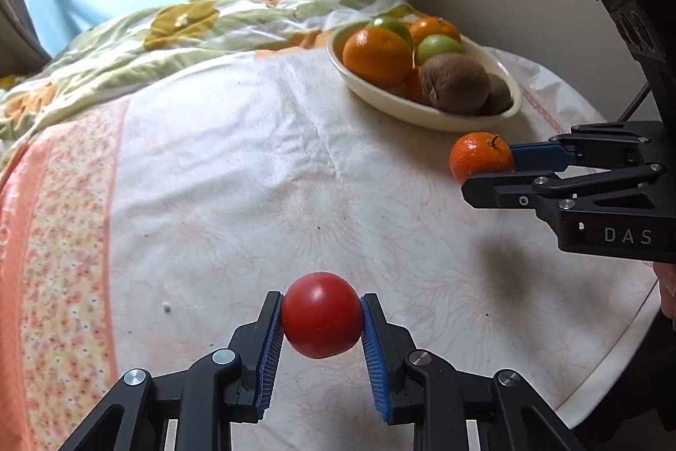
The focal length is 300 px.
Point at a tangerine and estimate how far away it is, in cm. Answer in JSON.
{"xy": [479, 152], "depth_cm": 14.3}
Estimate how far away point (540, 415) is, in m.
0.047
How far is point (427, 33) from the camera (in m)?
0.251
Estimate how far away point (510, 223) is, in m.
0.189
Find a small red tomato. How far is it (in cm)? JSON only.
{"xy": [322, 319], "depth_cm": 9.7}
